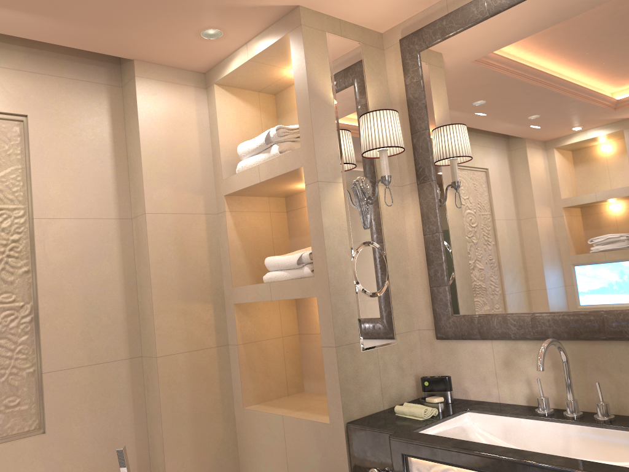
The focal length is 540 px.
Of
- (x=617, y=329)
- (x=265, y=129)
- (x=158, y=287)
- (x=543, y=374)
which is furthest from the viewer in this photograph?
(x=265, y=129)

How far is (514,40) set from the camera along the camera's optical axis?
2007 mm

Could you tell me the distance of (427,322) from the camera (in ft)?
7.72

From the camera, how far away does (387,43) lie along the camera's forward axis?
8.17ft

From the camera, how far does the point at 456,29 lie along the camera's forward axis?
218 cm

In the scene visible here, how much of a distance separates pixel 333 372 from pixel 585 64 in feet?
4.58

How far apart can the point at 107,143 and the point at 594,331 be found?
84.9 inches

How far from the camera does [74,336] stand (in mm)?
2318

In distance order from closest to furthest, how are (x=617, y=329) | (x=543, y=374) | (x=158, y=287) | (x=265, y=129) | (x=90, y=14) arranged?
(x=617, y=329), (x=543, y=374), (x=90, y=14), (x=158, y=287), (x=265, y=129)

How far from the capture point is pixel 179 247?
8.31 ft

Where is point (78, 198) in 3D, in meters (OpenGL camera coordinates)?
(-1.04, 0.16, -2.41)

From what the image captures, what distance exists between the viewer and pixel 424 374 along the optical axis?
93.2 inches

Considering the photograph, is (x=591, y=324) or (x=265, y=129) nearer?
(x=591, y=324)

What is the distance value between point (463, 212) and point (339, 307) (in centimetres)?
63

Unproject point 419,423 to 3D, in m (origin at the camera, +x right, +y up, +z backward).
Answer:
(0.37, -0.66, -1.92)

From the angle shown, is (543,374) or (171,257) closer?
(543,374)

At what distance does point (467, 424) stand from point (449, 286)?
0.54 metres

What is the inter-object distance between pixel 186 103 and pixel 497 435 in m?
2.00

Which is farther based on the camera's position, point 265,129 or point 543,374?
point 265,129

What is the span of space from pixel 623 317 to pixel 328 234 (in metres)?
1.04

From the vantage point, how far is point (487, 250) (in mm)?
2107

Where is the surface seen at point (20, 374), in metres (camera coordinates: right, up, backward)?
(-1.18, -0.56, -2.19)

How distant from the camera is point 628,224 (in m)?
1.73
